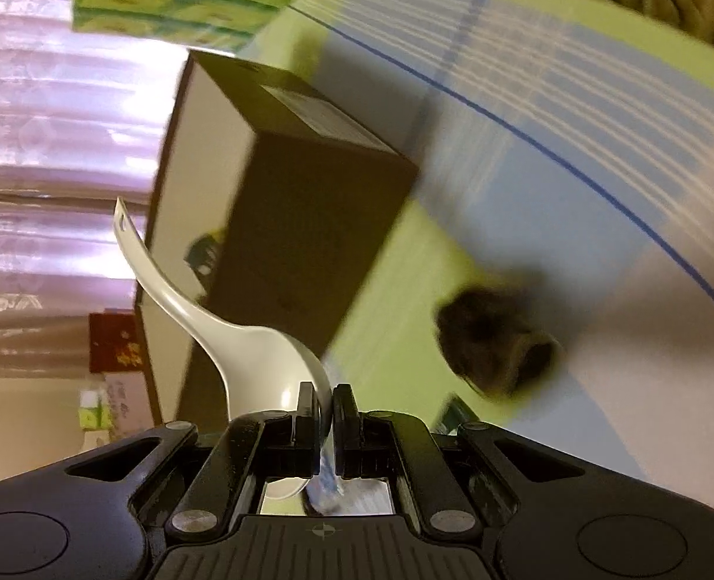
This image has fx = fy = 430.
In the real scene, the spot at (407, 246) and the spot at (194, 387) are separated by 18.1 cm, point to point.
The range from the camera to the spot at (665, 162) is 15.1 cm.
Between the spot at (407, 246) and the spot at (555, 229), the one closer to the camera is the spot at (555, 229).
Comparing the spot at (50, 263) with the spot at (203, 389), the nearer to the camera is the spot at (203, 389).
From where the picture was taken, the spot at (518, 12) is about 20.8 cm away.
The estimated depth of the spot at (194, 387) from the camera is 29.9 cm.
